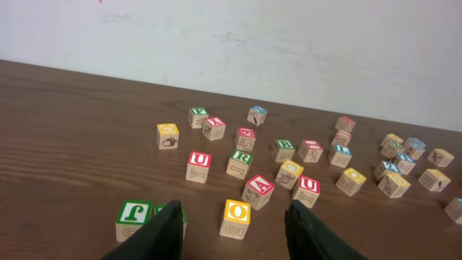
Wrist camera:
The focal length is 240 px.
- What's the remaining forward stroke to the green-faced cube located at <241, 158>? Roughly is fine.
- 9 in
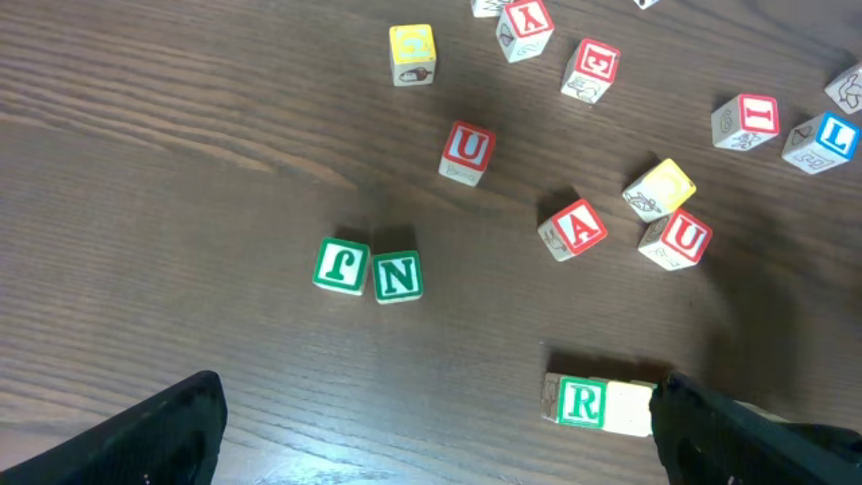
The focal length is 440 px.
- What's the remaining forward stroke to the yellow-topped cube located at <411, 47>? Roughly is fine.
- 10 in
